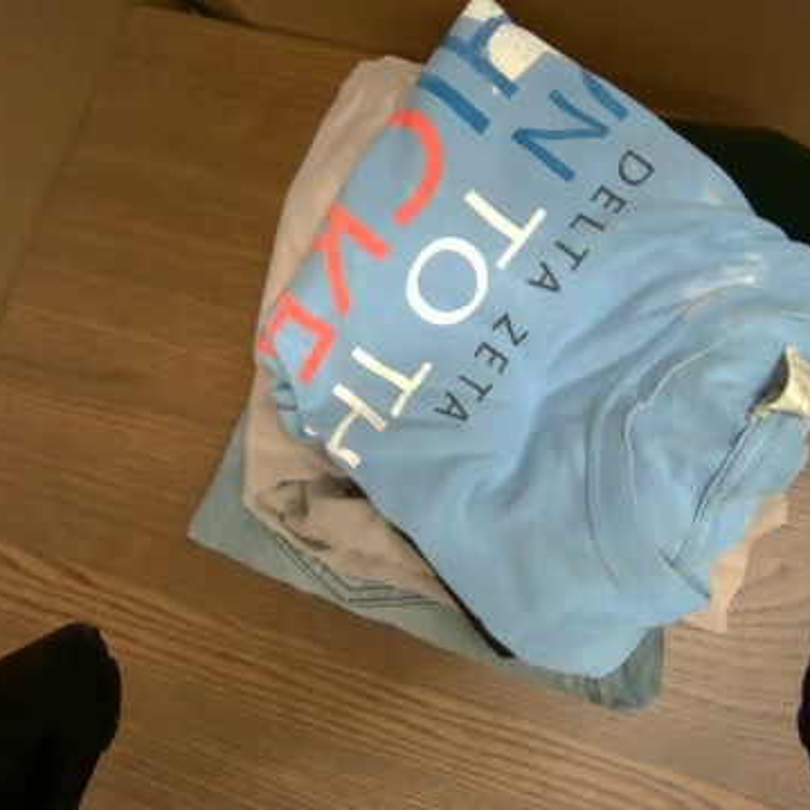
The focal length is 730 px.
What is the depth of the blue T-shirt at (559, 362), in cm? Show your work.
Real size ≈ 21.8 cm
Opposite edges: (345, 187), (748, 518)
Apparent size = √((748 − 345)² + (518 − 187)²) = 522 px
Distance = focal length × real size ÷ apparent size = 730 × 21.8 ÷ 522 = 30.5 cm
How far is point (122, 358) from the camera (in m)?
0.463
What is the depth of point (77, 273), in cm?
47.9
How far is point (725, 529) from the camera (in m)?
0.299
